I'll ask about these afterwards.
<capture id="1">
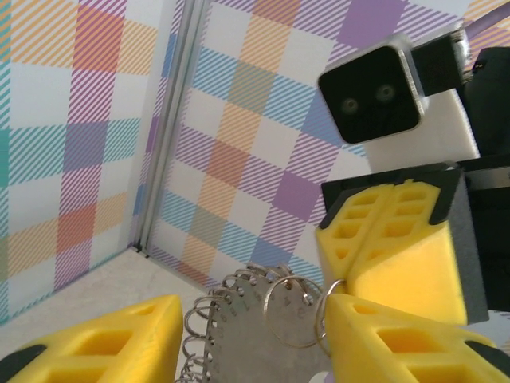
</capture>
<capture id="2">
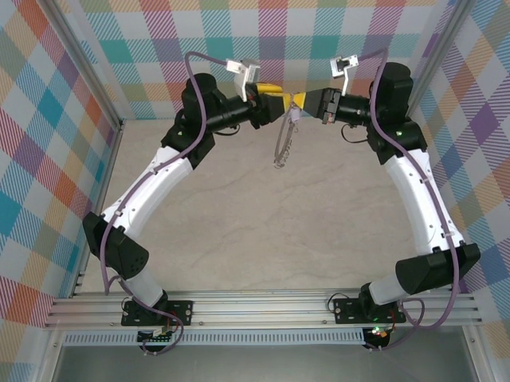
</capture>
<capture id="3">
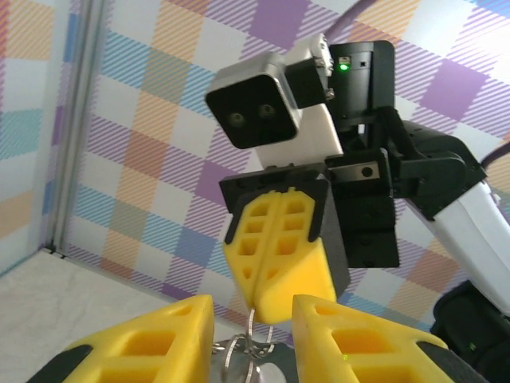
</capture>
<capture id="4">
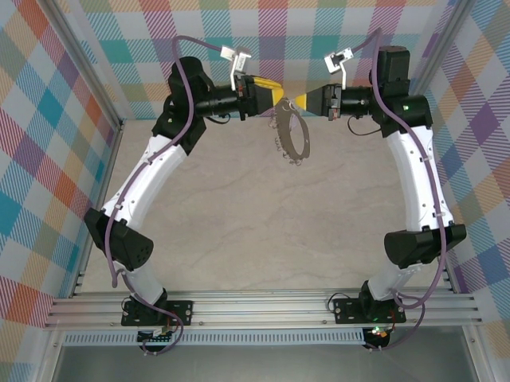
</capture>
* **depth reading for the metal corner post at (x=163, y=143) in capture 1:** 73.5 cm
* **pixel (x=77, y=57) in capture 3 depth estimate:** 61.3 cm
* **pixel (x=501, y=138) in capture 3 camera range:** 59.6 cm
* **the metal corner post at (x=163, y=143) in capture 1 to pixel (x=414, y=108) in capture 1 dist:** 65.8 cm
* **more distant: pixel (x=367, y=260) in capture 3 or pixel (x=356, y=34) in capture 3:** Pixel (x=356, y=34) in capture 3
